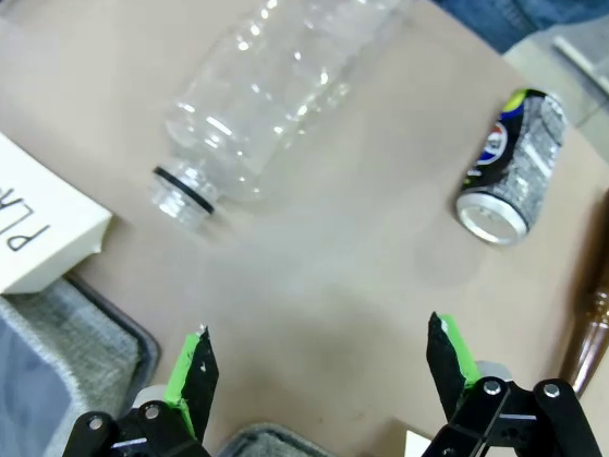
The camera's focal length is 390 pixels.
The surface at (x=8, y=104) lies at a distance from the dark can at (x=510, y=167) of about 37.3 centimetres.
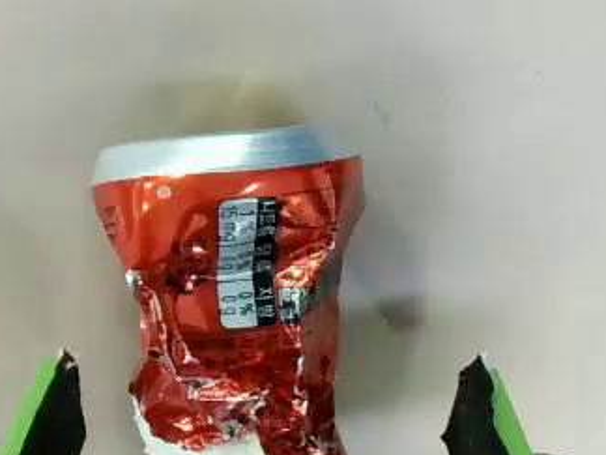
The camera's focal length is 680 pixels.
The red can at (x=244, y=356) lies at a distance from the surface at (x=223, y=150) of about 3.7 centimetres.
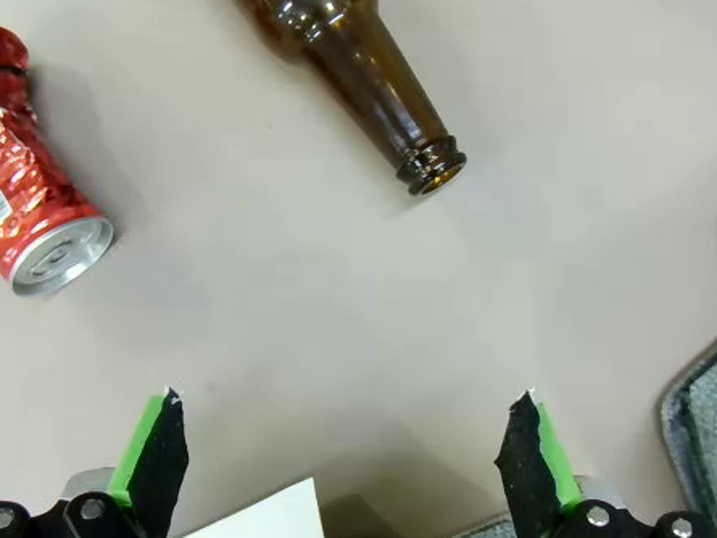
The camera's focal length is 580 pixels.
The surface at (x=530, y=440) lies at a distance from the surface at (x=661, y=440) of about 14.3 centimetres.
